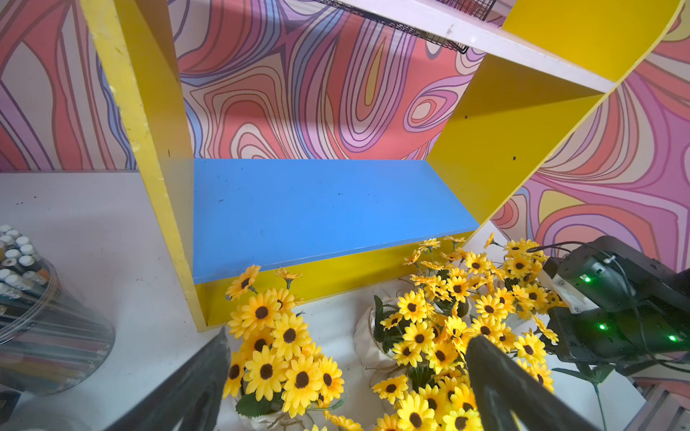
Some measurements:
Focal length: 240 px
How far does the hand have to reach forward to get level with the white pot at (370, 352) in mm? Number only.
173
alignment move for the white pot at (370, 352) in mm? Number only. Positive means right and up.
[36, -254]
